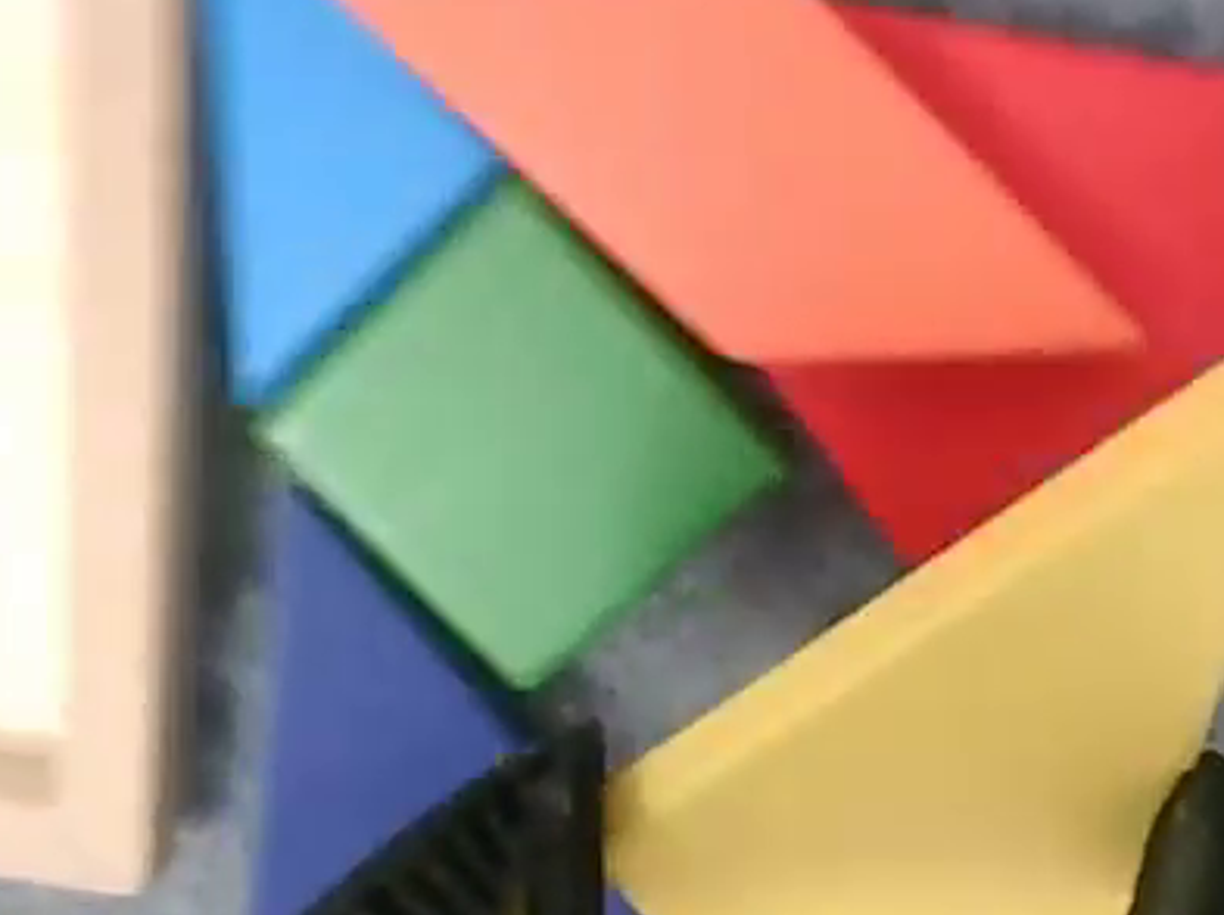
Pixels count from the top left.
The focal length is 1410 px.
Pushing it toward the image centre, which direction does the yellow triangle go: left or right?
Left.
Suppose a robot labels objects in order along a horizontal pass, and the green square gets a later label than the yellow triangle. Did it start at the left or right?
Right.
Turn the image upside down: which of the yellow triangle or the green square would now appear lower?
The green square.
